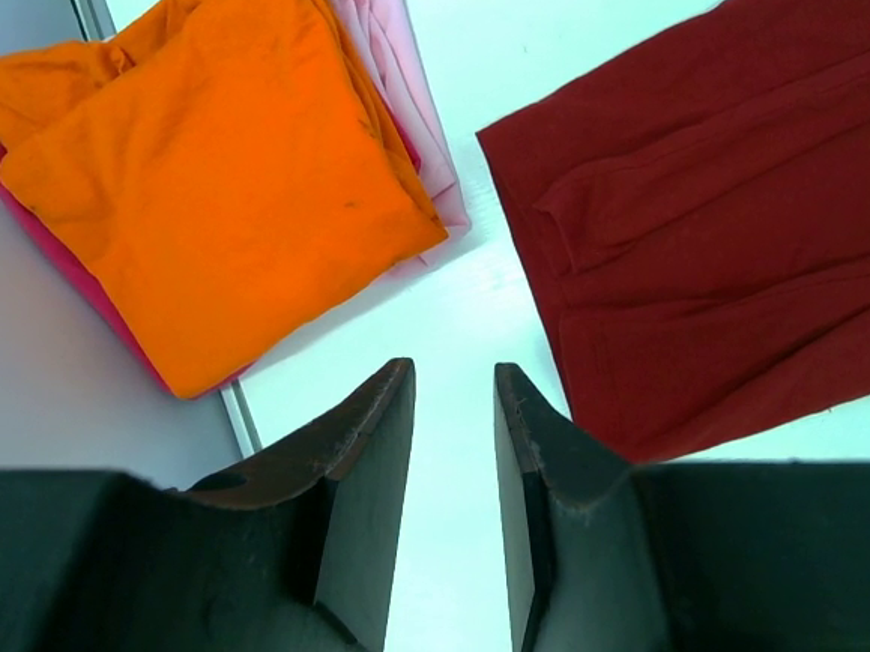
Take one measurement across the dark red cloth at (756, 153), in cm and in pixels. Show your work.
Physical size ≈ 22.1 cm
Endpoints: (712, 12), (835, 403)
Size in pixels = sqrt((835 - 712)^2 + (403 - 12)^2) = 410 px
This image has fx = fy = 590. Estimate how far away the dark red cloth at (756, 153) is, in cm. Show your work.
Depth = focal length * physical size / size in pixels = 590 * 22.1 / 410 = 31.8 cm
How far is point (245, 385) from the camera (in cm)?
41.7
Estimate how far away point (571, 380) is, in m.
0.34
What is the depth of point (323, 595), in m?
0.06
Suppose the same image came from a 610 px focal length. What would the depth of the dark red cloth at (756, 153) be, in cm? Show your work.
Depth = focal length * physical size / size in pixels = 610 * 22.1 / 410 = 32.9 cm
